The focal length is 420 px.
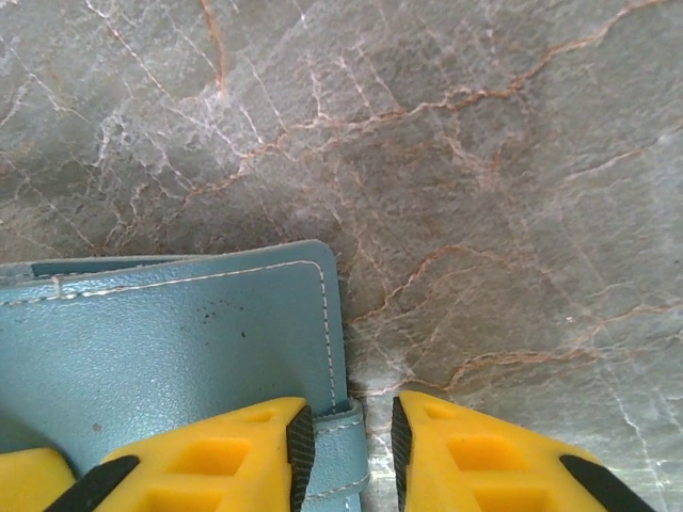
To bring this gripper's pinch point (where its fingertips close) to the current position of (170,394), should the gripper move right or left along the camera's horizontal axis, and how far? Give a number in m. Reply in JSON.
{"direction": "left", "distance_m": 0.036}

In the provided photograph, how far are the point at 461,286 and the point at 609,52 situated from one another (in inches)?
1.85

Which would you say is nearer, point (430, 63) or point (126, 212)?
point (430, 63)

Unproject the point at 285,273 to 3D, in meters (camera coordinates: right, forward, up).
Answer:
(-0.012, 0.081, -0.004)

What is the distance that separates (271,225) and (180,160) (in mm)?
24

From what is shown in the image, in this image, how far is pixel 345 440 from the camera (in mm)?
92

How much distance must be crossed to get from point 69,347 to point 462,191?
0.08 m

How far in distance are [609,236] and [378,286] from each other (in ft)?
0.15

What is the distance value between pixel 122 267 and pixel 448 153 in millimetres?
70

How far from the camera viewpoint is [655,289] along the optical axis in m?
0.08

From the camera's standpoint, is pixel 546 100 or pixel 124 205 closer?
pixel 546 100

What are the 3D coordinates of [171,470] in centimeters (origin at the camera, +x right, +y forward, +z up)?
(-2.5, 6.0, -3.2)

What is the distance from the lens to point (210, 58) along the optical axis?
0.264 ft

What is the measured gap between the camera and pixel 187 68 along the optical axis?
0.08 m

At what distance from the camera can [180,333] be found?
3.21 inches

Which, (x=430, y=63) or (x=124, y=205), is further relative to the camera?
(x=124, y=205)

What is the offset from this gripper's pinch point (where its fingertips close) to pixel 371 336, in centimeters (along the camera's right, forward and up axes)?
(0.6, 0.1, 1.6)

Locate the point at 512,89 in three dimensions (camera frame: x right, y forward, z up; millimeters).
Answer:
(28, 70, 28)

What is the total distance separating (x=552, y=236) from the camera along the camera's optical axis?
0.254 ft

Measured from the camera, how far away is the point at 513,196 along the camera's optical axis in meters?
0.08

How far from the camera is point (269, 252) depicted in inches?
3.15

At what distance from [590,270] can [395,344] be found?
0.04 meters

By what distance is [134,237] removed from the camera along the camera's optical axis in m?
0.10

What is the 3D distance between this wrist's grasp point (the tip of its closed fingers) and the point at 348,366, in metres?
0.01
